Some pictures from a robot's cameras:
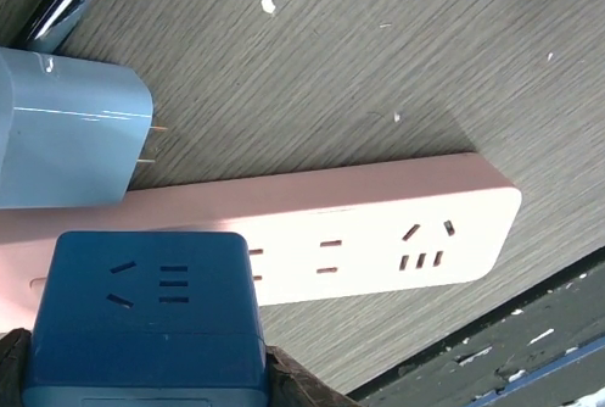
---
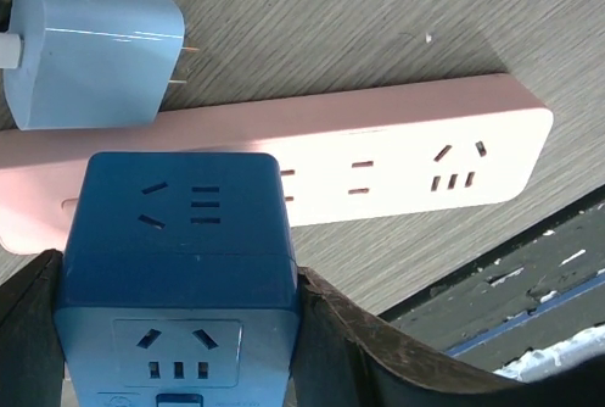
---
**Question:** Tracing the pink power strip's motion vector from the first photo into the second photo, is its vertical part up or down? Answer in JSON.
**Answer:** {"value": "up"}

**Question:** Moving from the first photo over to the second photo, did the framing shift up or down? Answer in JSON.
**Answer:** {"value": "down"}

